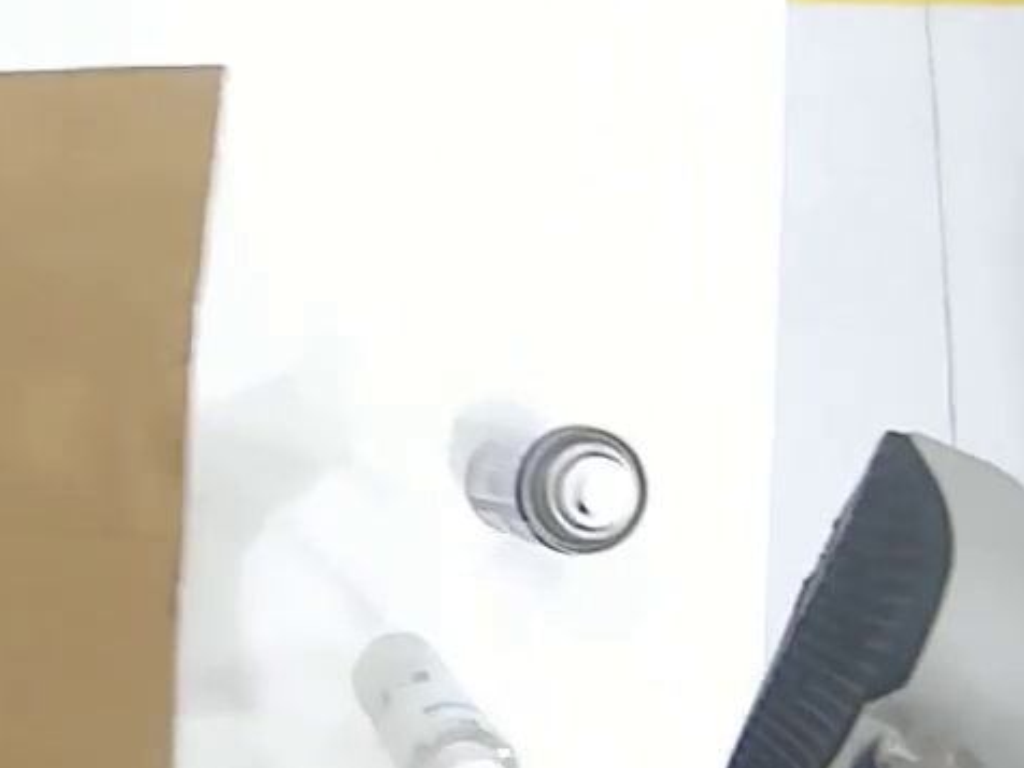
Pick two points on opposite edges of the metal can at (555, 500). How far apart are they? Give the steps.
Actual size ≈ 4.1 cm
Opposite edges: (555, 429), (555, 549)
Apparent size = 549 − 429 = 120 px
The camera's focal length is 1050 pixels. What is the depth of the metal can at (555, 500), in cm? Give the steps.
Distance from the camera = focal length × actual size ÷ apparent size = 1050 × 4.1 ÷ 120 = 35.9 cm
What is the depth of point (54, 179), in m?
0.231
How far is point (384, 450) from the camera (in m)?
0.436
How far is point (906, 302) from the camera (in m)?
1.062
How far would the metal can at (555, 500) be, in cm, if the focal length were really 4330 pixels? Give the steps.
Distance from the camera = focal length × actual size ÷ apparent size = 4330 × 4.1 ÷ 120 = 147.9 cm
